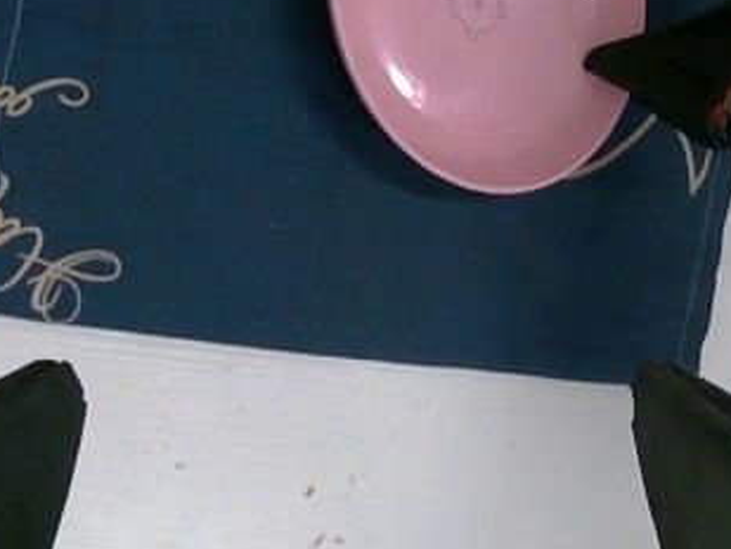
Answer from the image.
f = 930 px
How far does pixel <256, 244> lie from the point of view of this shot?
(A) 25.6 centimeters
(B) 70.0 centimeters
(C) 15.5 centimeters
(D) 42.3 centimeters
D
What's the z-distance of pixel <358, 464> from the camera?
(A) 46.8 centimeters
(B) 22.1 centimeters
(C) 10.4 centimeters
A
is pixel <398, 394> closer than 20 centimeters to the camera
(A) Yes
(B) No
B
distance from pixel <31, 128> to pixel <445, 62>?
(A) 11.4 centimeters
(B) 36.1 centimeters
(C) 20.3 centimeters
C
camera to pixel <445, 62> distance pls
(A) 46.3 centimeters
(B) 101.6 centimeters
A
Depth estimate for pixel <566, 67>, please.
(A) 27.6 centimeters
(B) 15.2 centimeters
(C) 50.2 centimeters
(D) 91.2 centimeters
C
